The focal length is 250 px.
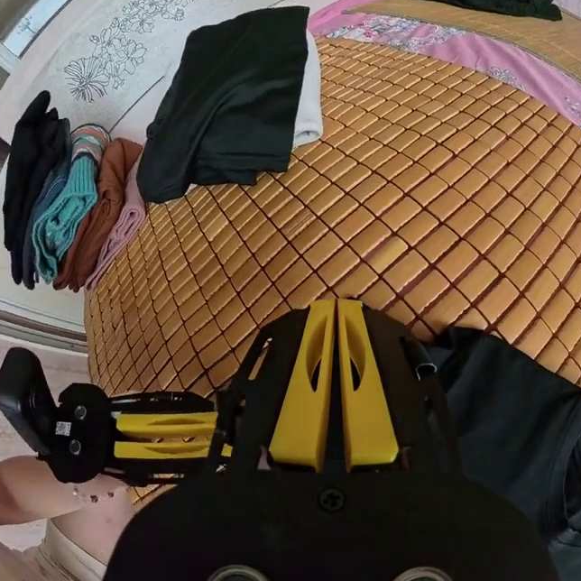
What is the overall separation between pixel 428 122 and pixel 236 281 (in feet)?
0.912

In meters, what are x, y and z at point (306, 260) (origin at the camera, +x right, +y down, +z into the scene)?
(0.014, -0.028, 0.234)

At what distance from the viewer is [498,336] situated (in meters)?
0.144

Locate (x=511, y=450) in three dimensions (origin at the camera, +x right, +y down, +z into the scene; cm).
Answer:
(15.2, 11.5, 11.1)

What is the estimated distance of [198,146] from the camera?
0.247m

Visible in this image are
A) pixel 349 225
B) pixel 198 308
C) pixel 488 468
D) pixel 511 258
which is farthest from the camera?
pixel 198 308

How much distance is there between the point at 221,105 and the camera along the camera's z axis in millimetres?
234

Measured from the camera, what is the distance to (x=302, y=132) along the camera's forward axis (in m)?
0.253

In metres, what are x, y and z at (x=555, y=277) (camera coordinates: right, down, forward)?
(0.211, -0.014, 0.131)

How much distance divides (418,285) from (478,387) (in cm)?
9.1

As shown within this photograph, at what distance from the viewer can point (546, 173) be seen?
5.94 inches

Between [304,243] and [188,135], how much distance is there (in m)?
0.182

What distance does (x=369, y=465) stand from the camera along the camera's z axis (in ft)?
0.172

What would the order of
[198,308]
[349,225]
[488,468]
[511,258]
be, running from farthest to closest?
[198,308] → [349,225] → [511,258] → [488,468]

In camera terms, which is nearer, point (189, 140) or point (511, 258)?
point (511, 258)

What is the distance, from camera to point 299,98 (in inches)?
9.50

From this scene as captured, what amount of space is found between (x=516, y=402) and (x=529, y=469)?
0.057 m

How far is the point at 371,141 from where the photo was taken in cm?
24.7

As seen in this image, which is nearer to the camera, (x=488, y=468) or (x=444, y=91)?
(x=488, y=468)

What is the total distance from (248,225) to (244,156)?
0.248 feet

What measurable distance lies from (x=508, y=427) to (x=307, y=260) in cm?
21.7

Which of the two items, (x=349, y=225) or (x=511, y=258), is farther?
(x=349, y=225)

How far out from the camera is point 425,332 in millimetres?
170
